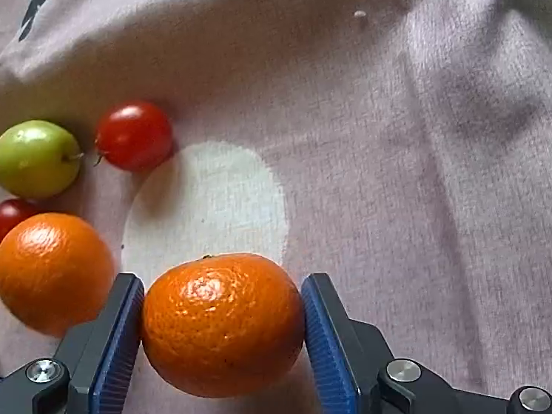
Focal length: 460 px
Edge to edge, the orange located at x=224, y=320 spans 40 mm.
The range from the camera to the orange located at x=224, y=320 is 98 mm.
